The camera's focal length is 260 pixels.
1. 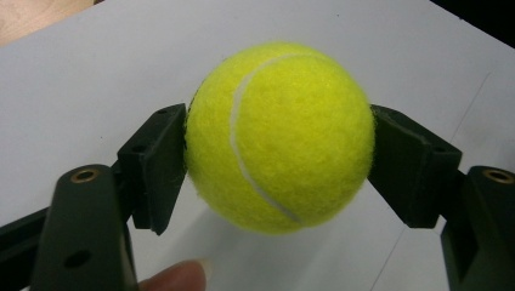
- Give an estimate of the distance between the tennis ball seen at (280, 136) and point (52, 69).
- 204mm
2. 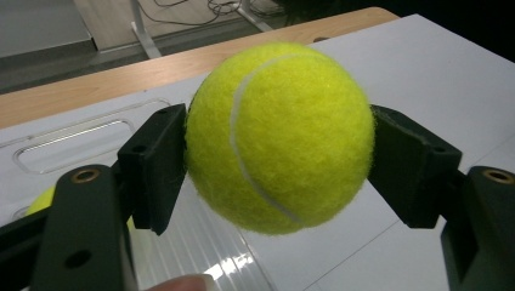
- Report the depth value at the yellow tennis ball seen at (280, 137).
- 79mm
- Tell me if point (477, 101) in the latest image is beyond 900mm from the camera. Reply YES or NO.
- NO
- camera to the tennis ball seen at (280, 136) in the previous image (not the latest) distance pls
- 79mm
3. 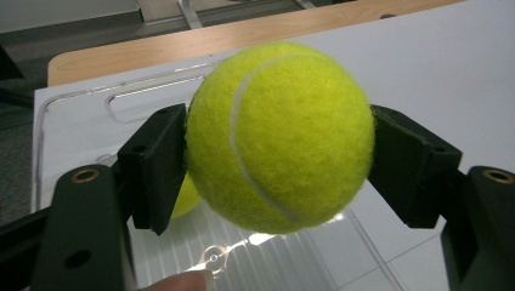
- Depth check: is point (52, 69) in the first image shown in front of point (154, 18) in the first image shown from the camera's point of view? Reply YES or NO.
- YES
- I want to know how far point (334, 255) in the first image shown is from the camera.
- 163mm
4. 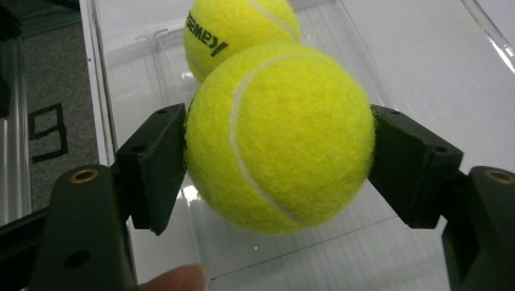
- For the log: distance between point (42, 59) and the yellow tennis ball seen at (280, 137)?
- 1346mm
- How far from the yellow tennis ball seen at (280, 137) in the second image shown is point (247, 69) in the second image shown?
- 25mm
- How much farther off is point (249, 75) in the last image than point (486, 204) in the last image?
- 22mm
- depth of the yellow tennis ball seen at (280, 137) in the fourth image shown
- 79mm
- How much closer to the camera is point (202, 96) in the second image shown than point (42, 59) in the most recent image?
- 955mm
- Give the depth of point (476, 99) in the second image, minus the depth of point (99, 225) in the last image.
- 341mm
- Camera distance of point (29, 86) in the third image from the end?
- 1340mm
